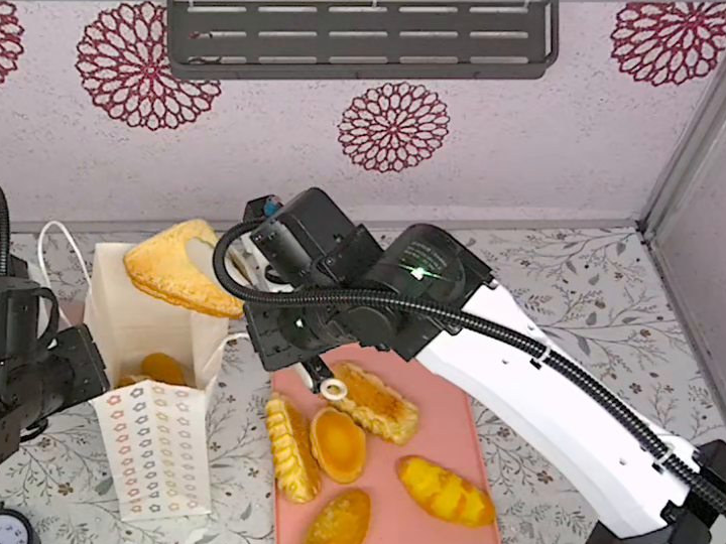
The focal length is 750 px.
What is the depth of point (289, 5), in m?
0.958
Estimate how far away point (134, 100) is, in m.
1.108
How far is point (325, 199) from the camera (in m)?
0.546
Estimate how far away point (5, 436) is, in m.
0.526
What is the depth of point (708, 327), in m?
1.162
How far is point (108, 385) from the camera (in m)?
0.664
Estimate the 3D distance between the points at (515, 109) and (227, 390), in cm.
60.0
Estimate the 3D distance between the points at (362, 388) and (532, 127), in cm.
50.1
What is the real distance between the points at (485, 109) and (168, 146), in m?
0.485
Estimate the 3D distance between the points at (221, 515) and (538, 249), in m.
0.672
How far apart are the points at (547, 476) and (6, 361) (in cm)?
71.1
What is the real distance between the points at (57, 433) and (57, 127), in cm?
46.1
